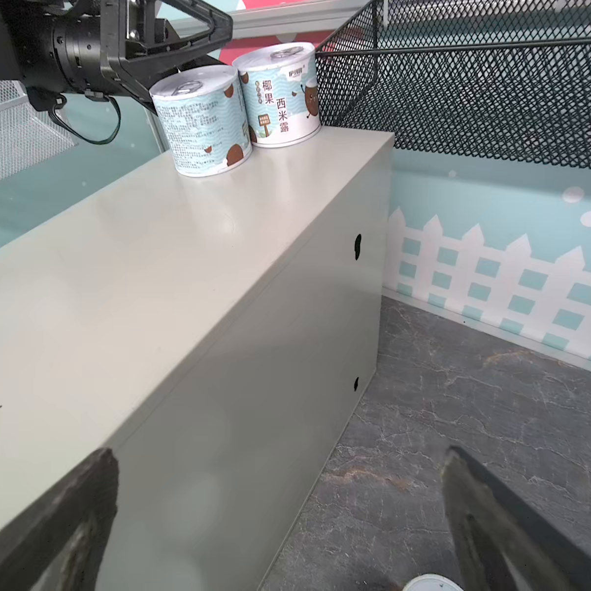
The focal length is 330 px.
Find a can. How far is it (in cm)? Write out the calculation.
Position in the image: (199, 99)
Edge pixels: (165, 132), (244, 110)
Size in the image = sqrt((244 - 165)^2 + (132 - 110)^2) = 82 px
Physical size ≈ 7.0 cm
Distance = focal length * physical size / size in the image = 330 * 7.0 / 82 = 28.2 cm
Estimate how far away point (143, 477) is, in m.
0.156
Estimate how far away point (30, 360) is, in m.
0.172
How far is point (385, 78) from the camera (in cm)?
28.6
